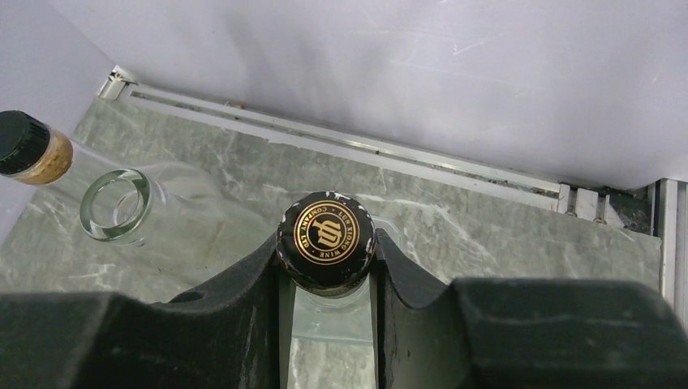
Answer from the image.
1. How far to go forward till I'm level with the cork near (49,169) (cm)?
3
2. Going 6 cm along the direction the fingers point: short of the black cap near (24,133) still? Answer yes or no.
no
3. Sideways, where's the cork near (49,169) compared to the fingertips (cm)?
left: 14
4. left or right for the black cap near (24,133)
left
